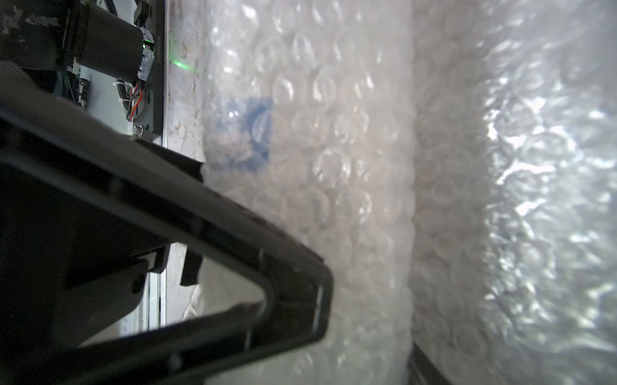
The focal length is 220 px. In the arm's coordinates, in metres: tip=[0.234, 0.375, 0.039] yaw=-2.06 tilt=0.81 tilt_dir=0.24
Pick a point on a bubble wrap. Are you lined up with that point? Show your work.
Bubble wrap: at (515, 269)
Where the gripper would land if lowered straight down: (332, 296)
Offset right in the picture ~ 0.073 m
Offset up in the picture ~ 0.023 m
Picture right, in the arm's axes = (cos(yaw), sin(yaw)) = (cos(-2.06), sin(-2.06)) = (-0.470, -0.883)
Picture up, in the arm's axes = (-sin(yaw), cos(yaw)) = (0.883, -0.470)
Move = offset right * picture right + offset up * picture up = 0.073 * (-0.470, -0.883) + 0.023 * (0.883, -0.470) = (-0.014, -0.075) m
Target = tip + move = (0.234, 0.375) + (-0.014, -0.075) = (0.220, 0.300) m
Distance to move = sqrt((-0.014)**2 + (-0.075)**2) = 0.076 m
Lined up (within 0.02 m)? 0.076 >= 0.02, so no
